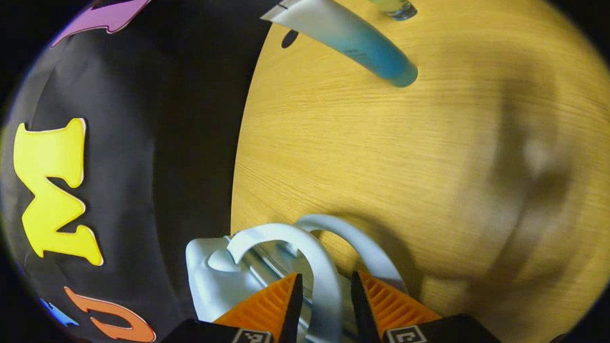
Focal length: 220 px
**Question:** Depth of the spot at x=189, y=119 minus depth of the spot at x=453, y=318?
**Answer:** Approx. 29.9 cm.

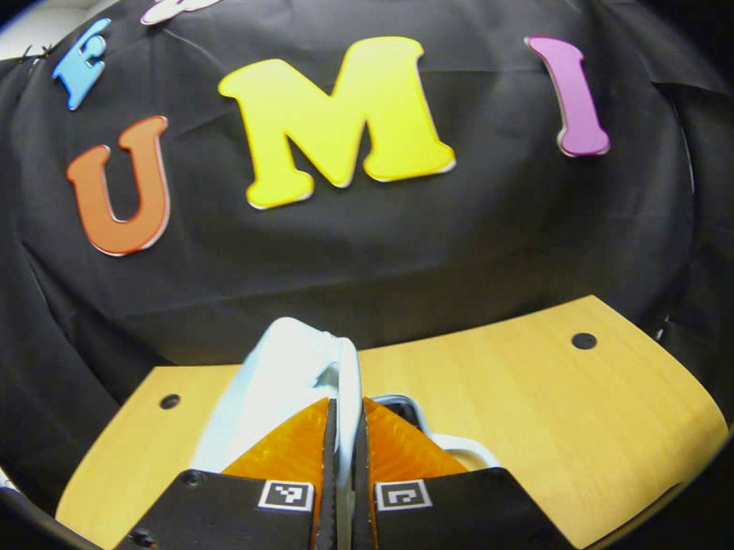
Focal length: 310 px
**Question:** Depth of the spot at x=498, y=145 minus depth of the light wooden table located at x=579, y=430?
**Answer:** Approx. 12.8 cm.

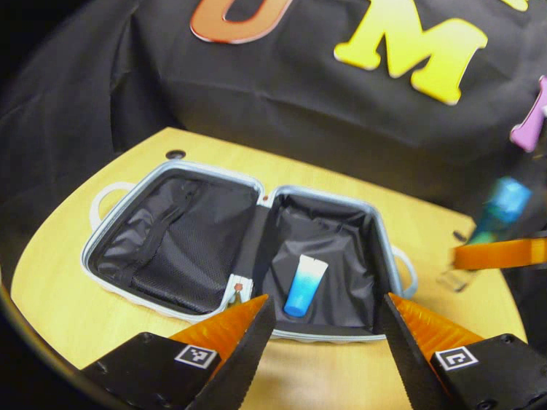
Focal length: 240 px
**Question:** Depth of the spot at x=362, y=186 minus depth of the spot at x=465, y=321?
**Answer:** Approx. 33.9 cm.

